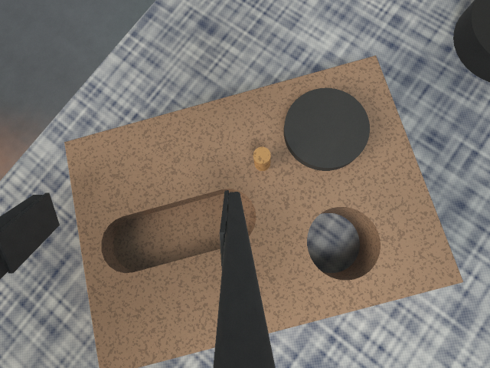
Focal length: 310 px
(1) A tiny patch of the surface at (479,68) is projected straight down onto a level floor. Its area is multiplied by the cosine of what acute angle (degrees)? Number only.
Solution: 90
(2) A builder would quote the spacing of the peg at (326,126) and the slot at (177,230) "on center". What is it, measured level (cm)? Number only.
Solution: 9.5
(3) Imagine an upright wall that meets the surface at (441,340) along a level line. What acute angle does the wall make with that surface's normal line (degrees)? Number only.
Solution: 0
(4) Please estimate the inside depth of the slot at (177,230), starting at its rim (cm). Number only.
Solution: 1.3
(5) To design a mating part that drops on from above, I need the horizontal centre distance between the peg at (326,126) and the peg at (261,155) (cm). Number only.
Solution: 3.8
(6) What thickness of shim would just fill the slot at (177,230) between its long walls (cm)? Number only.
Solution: 3.0
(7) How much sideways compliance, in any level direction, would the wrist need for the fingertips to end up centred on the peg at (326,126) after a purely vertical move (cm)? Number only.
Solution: 9.2
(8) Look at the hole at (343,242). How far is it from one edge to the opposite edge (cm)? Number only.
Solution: 3.7
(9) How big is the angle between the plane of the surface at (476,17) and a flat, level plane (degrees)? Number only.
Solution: 0
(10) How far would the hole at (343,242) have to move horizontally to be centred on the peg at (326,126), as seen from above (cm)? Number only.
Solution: 6.0
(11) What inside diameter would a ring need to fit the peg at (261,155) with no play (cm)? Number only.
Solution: 0.9
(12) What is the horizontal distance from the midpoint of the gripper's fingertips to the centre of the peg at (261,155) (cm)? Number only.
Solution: 5.4
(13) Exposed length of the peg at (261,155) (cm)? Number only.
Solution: 1.6
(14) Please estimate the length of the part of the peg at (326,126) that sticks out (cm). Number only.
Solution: 0.7
